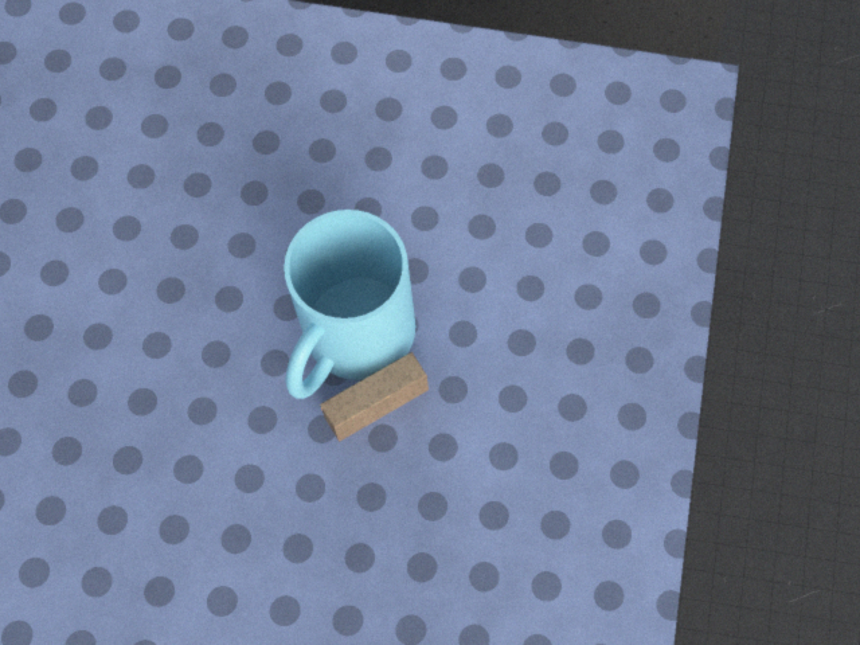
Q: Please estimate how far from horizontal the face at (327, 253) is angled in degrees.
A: around 90°
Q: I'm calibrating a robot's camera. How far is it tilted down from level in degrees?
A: around 69°
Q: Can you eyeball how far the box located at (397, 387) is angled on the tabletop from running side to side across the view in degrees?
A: around 31°
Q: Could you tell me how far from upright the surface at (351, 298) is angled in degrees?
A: around 90°
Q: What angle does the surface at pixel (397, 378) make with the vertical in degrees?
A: around 90°
